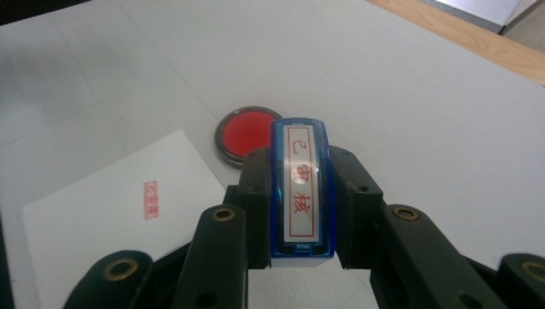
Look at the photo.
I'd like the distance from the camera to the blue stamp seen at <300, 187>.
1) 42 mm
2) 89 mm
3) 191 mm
2

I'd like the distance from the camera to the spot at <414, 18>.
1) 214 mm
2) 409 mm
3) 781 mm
2

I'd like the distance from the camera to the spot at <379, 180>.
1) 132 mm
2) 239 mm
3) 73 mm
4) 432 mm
2

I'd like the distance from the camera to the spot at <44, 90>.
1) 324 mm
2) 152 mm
1

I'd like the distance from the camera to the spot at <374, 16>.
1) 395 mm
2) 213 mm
1

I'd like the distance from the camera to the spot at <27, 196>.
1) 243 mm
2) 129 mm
1

